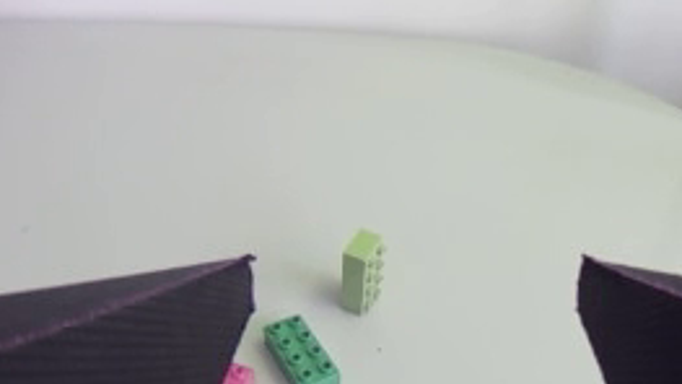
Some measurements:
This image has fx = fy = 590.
**What's the difference between how far the surface at (392, 60) is and how far the surface at (366, 234) is from the camera? I need it in meters. Roughly is fine.**
How much farther the surface at (392, 60) is than the surface at (366, 234) from the camera: 0.39 m.

**How far off is the surface at (592, 58) from whoever took this picture? I need it in meters. Roughly is fine.**
The surface at (592, 58) sits 0.93 m from the camera.

**Tell me how far into the scene the lime brick @ (364, 273) sits, measured from the camera. I need it in meters. Roughly is fine.**
The lime brick @ (364, 273) is at a depth of 0.44 m.

**Where along the depth axis is the surface at (473, 286), counting from the camera? I need it in meters. Roughly is fine.**
The surface at (473, 286) appears at a camera distance of 0.49 m.

**what depth is the surface at (325, 341) at
I need it in meters. Roughly is fine.**
The distance from the camera to the surface at (325, 341) is 0.45 m.

**Length of the straight line joining the lime brick @ (364, 273) and the surface at (325, 341)? I need it in meters. Roughly is fine.**
The actual distance between the lime brick @ (364, 273) and the surface at (325, 341) is close to 0.06 m.

**I need to know which is nearer the camera, the surface at (162, 237) or the surface at (110, 294).**
In the depth comparison of the surface at (162, 237) and the surface at (110, 294), the closer one is the surface at (110, 294).

